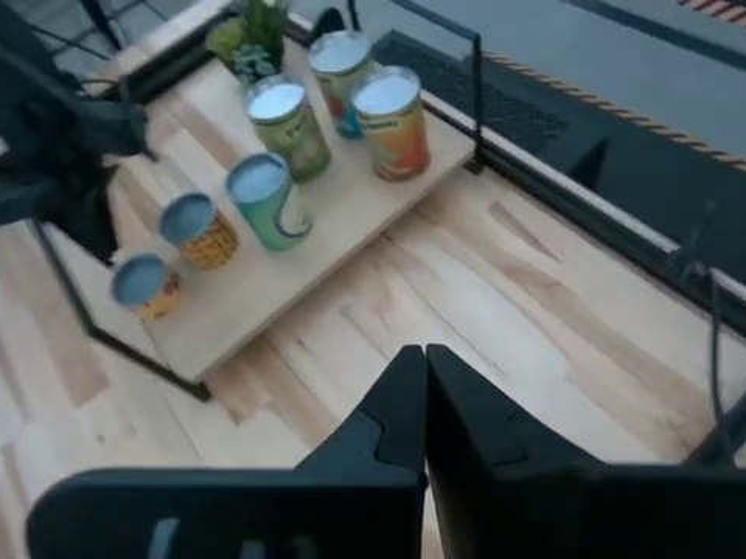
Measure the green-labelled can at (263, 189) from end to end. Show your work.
Real span ≈ 10.1 cm
Edge pixels: (247, 157), (292, 246)
Span in the image = √((292 − 247)² + (246 − 157)²) = 100 px
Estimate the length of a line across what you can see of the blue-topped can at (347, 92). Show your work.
Real span ≈ 11.5 cm
Edge pixels: (336, 31), (355, 137)
Span in the image = √((355 − 336)² + (137 − 31)²) = 108 px
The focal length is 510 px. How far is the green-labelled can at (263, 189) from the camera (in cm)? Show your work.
Distance = focal length × real span ÷ span in the image = 510 × 10.1 ÷ 100 = 51.5 cm
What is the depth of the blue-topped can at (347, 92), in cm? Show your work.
Distance = focal length × real span ÷ span in the image = 510 × 11.5 ÷ 108 = 54.3 cm
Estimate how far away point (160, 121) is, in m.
0.779
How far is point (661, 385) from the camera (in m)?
0.443
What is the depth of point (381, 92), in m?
0.492
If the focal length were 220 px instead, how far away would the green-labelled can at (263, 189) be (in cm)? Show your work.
Distance = focal length × real span ÷ span in the image = 220 × 10.1 ÷ 100 = 22.2 cm
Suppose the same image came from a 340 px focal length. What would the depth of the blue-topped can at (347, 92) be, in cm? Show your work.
Distance = focal length × real span ÷ span in the image = 340 × 11.5 ÷ 108 = 36.2 cm
